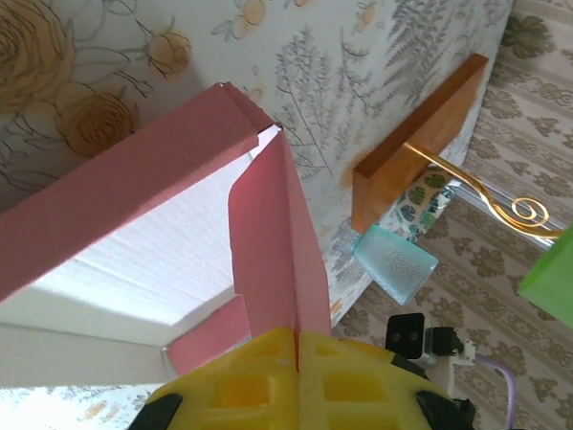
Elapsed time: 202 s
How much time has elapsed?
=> The elapsed time is 202 seconds.
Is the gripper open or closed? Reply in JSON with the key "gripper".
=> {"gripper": "closed"}
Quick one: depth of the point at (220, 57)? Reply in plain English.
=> 0.167 meters.
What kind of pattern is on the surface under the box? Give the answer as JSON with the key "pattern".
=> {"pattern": "floral"}
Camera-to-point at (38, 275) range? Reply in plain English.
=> Somewhere near 0.108 meters.
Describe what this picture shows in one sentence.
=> A yellow gripper is at the flap of an open pink box with a white interior on a flower-patterned surface, near a brown wooden block, a curly gold wire and a translucent pale blue object.
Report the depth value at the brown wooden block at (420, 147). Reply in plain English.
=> Approximately 0.413 meters.
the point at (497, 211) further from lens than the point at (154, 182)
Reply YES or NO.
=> YES.
